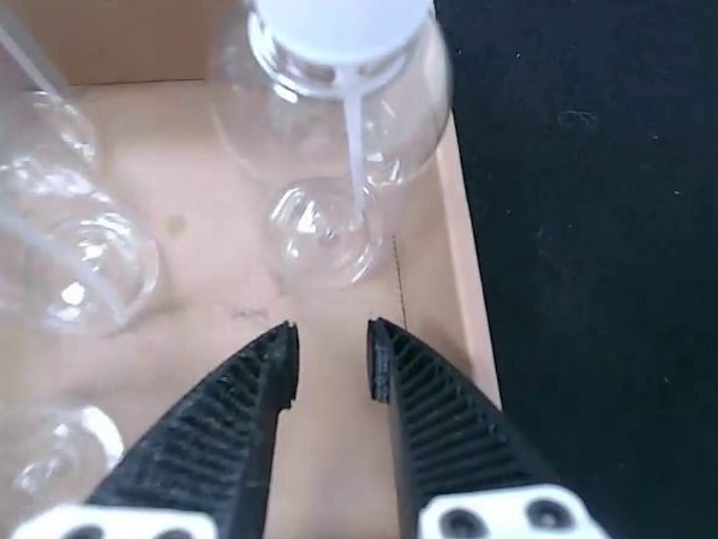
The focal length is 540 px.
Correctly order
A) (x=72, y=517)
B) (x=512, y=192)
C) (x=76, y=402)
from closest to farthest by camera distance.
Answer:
(x=72, y=517) < (x=76, y=402) < (x=512, y=192)

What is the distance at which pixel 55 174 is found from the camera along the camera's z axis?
0.170 m

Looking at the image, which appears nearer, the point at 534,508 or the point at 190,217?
the point at 534,508

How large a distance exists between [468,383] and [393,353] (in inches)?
0.77

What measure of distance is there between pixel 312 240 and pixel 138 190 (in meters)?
0.057

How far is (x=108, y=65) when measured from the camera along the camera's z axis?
0.169 metres

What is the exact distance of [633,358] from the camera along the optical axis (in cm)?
17.0

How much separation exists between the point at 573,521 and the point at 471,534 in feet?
0.048

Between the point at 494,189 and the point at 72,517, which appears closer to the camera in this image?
the point at 72,517

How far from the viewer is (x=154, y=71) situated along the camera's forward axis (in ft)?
0.571

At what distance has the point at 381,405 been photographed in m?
0.163

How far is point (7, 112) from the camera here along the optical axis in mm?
170

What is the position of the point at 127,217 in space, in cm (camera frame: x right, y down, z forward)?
(-7.2, -1.6, 17.1)

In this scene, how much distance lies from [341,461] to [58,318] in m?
0.094

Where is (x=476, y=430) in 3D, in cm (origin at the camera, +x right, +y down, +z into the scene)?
(2.1, 2.9, 9.7)

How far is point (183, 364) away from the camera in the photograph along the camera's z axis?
162 millimetres

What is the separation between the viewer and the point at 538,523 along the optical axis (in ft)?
0.261
